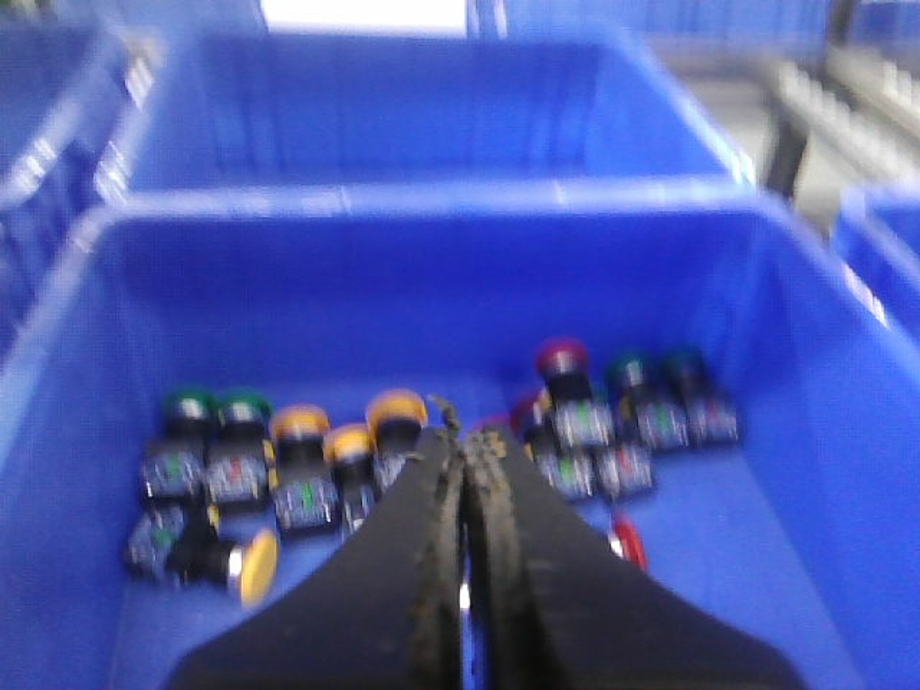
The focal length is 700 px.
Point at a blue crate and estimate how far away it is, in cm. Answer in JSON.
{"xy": [279, 108], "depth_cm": 69.6}
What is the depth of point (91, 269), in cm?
37.0
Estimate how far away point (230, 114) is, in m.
0.69
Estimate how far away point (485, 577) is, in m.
0.10
